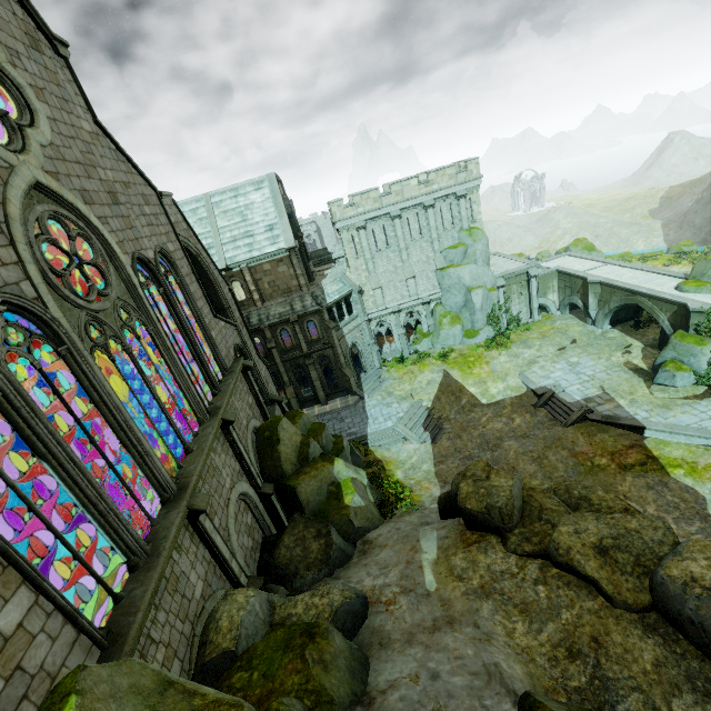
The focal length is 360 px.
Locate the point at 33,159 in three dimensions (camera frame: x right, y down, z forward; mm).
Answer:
(-8715, -5313, 9633)

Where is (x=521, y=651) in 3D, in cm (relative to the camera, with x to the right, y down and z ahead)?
(432, 770, 924)

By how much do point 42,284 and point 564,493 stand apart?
17.7 metres

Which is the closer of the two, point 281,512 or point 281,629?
point 281,629

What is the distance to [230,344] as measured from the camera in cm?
2109

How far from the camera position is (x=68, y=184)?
10828 millimetres

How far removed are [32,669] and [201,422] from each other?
29.8ft

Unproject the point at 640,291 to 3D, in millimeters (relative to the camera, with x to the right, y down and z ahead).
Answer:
(21930, -4916, 27359)

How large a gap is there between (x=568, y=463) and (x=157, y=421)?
2543 cm

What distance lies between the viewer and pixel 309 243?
77312 mm

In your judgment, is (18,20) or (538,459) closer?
(18,20)

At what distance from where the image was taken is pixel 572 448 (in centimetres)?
2327

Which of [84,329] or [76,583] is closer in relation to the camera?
[84,329]

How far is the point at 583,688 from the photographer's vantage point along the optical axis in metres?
8.52

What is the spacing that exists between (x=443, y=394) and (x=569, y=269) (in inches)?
728

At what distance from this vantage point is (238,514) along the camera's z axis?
15125mm

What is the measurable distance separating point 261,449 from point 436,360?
67.6 ft

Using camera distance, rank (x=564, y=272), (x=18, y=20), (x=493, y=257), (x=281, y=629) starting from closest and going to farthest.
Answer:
(x=281, y=629), (x=18, y=20), (x=564, y=272), (x=493, y=257)

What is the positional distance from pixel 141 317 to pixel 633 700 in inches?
689

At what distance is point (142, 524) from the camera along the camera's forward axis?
10.3 m

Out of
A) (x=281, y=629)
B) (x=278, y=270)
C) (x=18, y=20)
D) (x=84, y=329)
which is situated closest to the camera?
(x=281, y=629)

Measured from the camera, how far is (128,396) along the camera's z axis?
2002cm

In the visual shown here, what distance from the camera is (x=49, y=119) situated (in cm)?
1091
